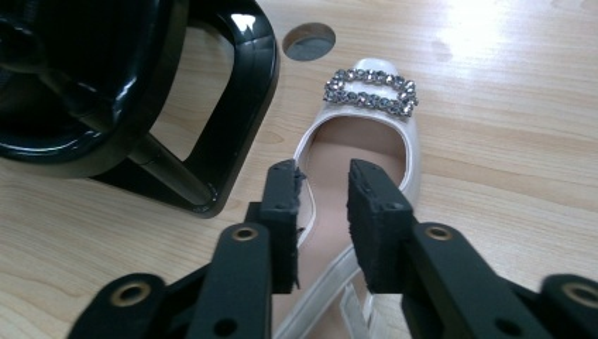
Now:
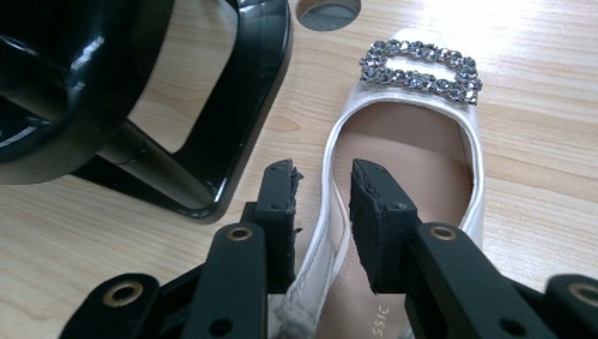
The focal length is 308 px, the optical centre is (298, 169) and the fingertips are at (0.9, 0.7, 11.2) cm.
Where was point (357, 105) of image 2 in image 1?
[320, 119]
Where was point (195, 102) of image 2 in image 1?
[199, 121]
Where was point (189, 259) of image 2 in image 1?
[193, 246]
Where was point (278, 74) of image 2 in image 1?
[266, 97]
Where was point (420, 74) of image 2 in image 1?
[368, 94]
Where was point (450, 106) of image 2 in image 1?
[391, 118]
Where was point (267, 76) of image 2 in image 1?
[257, 99]
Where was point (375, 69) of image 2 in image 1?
[334, 92]
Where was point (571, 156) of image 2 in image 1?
[499, 156]
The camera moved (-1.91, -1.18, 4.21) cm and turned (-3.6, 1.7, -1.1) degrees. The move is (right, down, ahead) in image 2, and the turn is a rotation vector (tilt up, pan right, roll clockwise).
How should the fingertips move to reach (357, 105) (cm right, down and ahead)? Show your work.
Same point in image 1: (320, 119)
Lens distortion: small
Without the rotation = (320, 119) rotated by (3.6, -1.7, 1.1) degrees = (312, 99)
Disparity in x = 312 - 357 = -45 px
Pixels from centre = 312 - 298 = 14 px
Depth = (focal length * move right - pixels from centre * move ahead) / disparity = (308 * (-1.91) - 14 * 4.21) / (-45) = (-588.28 - 58.94) / (-45) = -647.22 / (-45) = 14.4 cm
Right of the camera = (x - centre x) * depth / focal length = (357 - 298) * 14.4 / 308 = 2.8 cm
Down from the camera = (y - centre y) * depth / focal length = (105 - 169) * 14.4 / 308 = -3.0 cm
Offset = (right, down, depth) - fingertips = (2.8, -3.0, 14.4) - (0.9, 0.7, 11.2) = (1.9, -3.7, 3.2) cm
Between the fingers? no
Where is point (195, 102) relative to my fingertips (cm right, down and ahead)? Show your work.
Same point in image 1: (199, 121)
Lens distortion: small
Without the rotation = (199, 121) rotated by (3.6, -1.7, 1.1) degrees = (189, 98)
Disparity in x = 189 - 195 = -6 px, too small to triangulate
Estimated depth: about 21.7 cm
Right of the camera = (x - centre x) * depth / focal length = (195 - 298) * 21.7 / 308 = -7.3 cm
Down from the camera = (y - centre y) * depth / focal length = (102 - 169) * 21.7 / 308 = -4.7 cm
Offset = (right, down, depth) - fingertips = (-7.3, -4.7, 21.7) - (0.9, 0.7, 11.2) = (-8.2, -5.4, 10.5) cm
Between the fingers? no
